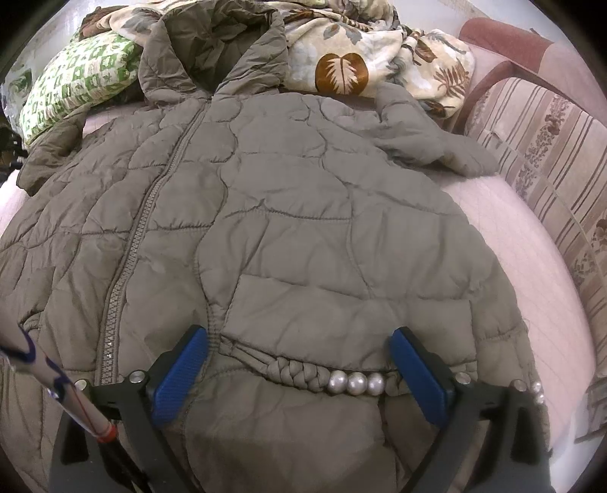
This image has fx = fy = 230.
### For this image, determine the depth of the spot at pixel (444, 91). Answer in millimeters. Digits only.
380

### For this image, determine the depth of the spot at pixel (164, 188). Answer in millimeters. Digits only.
169

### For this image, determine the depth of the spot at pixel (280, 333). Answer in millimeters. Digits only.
112

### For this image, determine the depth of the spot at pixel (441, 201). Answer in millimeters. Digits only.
169

